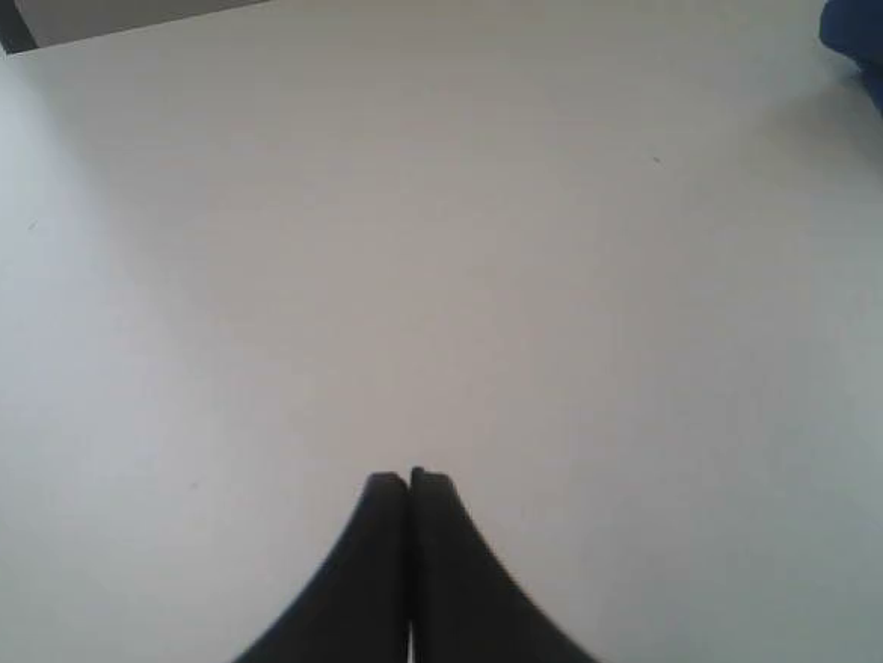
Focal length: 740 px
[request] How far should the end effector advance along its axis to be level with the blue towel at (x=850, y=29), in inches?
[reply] Along the gripper's pointing direction, the blue towel at (x=850, y=29) lies ahead of the fingertips by 12.2 in.
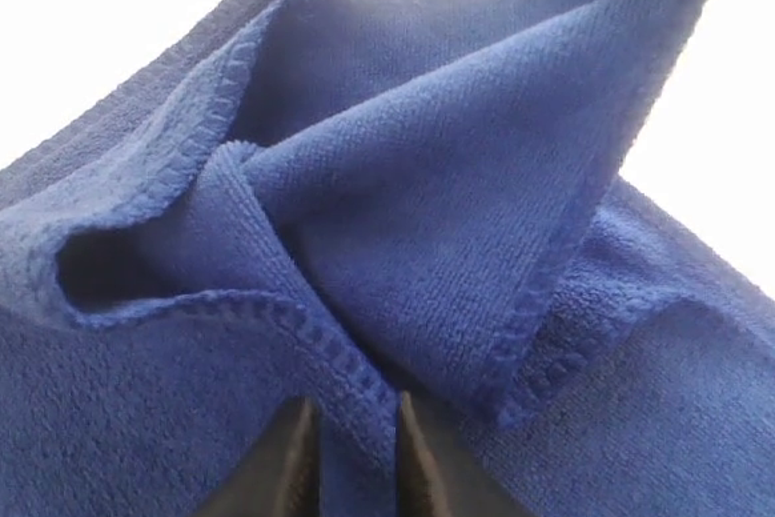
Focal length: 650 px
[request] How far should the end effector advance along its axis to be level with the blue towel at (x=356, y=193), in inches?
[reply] Along the gripper's pointing direction, the blue towel at (x=356, y=193) lies ahead of the fingertips by 1.4 in.
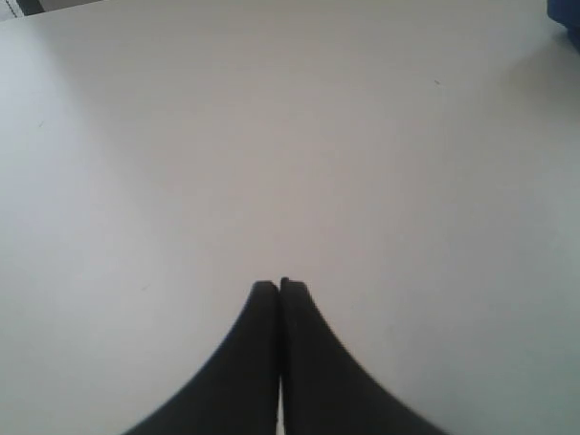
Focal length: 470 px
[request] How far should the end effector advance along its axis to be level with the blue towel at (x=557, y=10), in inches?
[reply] Along the gripper's pointing direction, the blue towel at (x=557, y=10) lies ahead of the fingertips by 12.6 in.
